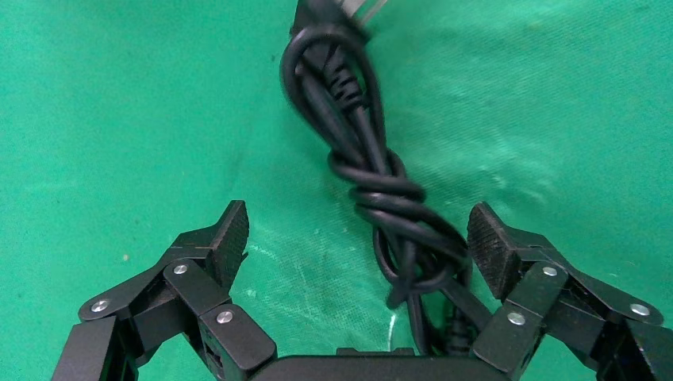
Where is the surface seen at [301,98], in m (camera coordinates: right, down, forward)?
(-0.012, -0.037, 0.136)

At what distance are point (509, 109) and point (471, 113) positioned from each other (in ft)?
0.055

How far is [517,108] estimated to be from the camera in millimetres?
163

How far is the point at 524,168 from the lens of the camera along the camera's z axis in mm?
168

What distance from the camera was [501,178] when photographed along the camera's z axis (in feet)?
0.563

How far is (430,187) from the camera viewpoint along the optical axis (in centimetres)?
18.0

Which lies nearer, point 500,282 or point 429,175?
point 500,282

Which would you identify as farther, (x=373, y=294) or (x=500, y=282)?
(x=373, y=294)

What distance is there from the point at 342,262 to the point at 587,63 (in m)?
0.144

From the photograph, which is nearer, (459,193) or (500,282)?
(500,282)

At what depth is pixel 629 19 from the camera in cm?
14.2

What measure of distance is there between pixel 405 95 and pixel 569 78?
71mm

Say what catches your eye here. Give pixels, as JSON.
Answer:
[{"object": "cable", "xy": [381, 191]}]

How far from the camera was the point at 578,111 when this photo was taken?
15.6 centimetres

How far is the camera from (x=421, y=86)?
0.553 ft

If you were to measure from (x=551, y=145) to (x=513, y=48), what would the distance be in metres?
0.049

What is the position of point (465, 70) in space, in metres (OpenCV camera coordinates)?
(0.064, -0.057, 0.163)

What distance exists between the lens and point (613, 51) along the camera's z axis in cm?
14.6
